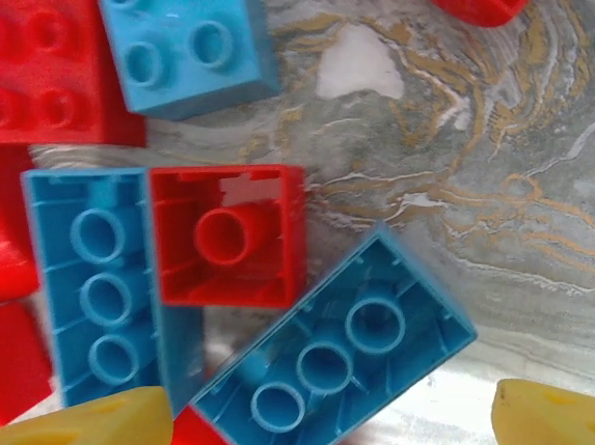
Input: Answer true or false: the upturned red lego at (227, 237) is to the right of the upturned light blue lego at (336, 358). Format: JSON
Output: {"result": "false"}
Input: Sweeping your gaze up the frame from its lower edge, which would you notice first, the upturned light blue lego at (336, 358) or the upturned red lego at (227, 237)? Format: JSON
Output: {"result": "the upturned light blue lego"}
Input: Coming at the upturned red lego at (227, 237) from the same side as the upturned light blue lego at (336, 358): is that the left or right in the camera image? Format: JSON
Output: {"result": "right"}
